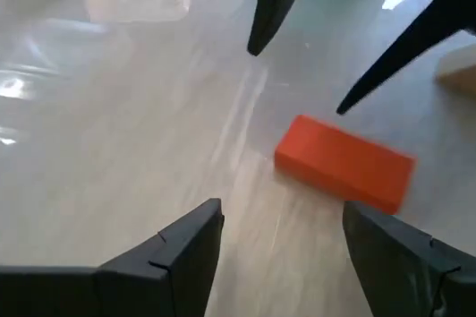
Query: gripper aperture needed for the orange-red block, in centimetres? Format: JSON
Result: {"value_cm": 3.1}
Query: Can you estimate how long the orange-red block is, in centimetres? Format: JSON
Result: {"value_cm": 6.0}
